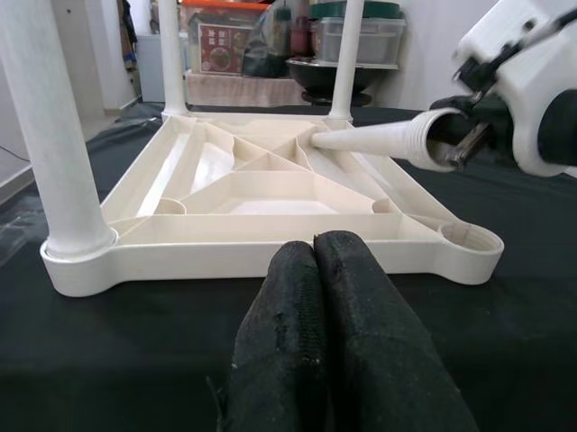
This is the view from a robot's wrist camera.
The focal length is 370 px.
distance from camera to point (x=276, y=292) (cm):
7.0
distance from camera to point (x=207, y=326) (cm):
23.8
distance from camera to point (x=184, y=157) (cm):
48.3
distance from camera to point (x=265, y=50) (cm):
156.5
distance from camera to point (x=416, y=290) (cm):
28.3
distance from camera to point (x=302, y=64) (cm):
131.1
